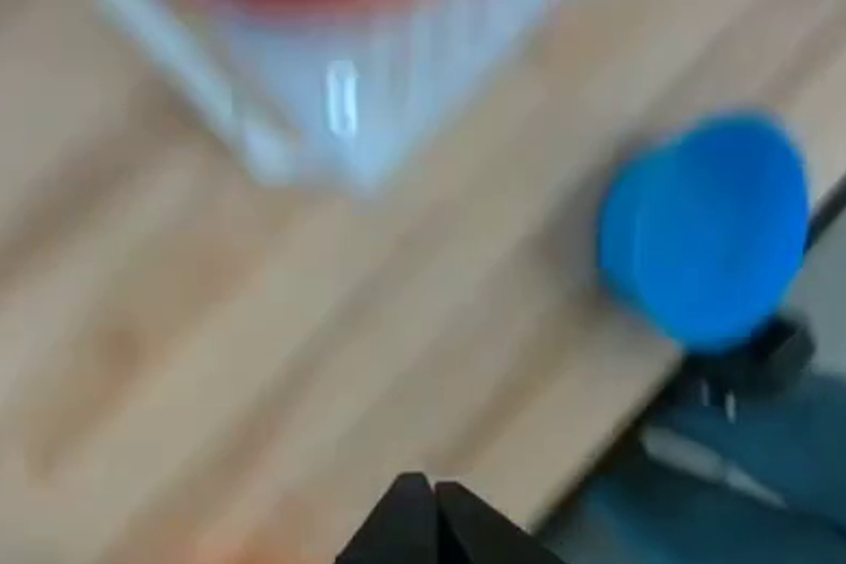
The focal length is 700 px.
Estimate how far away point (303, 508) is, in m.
0.368
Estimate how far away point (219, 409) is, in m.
0.335
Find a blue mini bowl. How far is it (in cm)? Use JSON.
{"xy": [704, 210], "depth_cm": 40.4}
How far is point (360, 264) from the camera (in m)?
0.341
